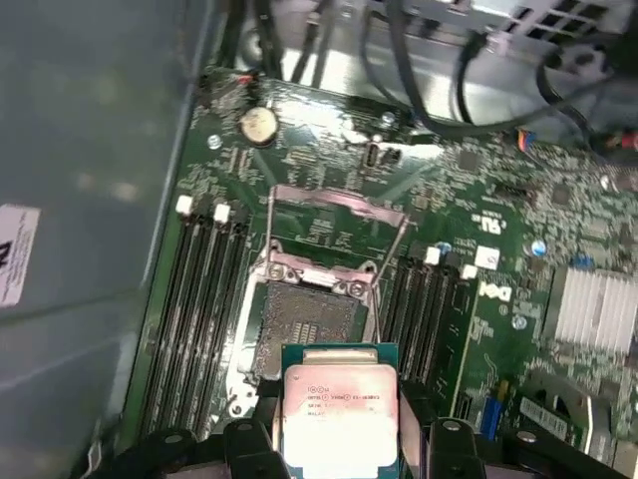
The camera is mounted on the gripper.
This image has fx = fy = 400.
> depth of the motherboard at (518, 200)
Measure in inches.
Its depth is about 9.1in.
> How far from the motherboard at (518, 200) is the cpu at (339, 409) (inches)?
Around 6.5in.
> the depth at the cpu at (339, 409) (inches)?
I'd estimate 5.8in.
